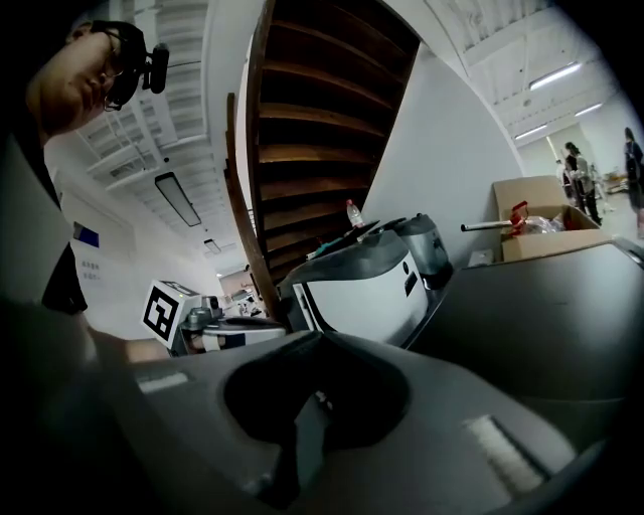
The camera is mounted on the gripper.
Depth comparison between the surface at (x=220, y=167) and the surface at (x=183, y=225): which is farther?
the surface at (x=183, y=225)
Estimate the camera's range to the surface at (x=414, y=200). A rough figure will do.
approximately 1.3 m
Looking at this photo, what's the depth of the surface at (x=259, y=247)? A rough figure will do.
approximately 1.5 m
